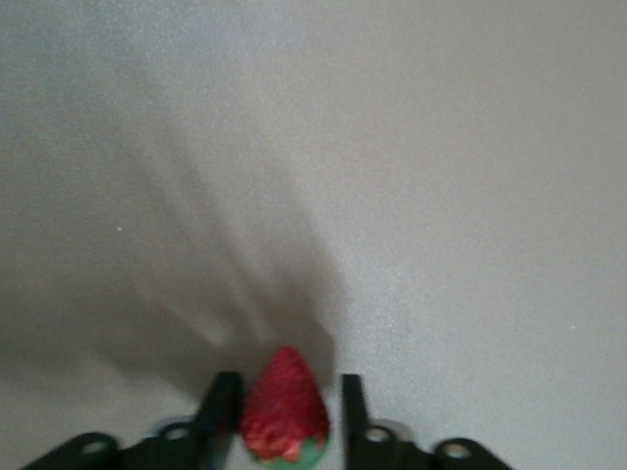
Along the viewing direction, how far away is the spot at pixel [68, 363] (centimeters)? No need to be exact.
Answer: 14 cm
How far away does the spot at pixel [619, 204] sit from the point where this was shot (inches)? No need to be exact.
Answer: 7 in
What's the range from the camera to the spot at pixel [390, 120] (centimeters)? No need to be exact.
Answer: 15 cm
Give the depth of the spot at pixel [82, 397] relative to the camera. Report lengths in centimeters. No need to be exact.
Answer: 15 cm
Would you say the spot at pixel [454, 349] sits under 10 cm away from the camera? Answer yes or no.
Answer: no
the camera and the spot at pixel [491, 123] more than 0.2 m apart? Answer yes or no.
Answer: no
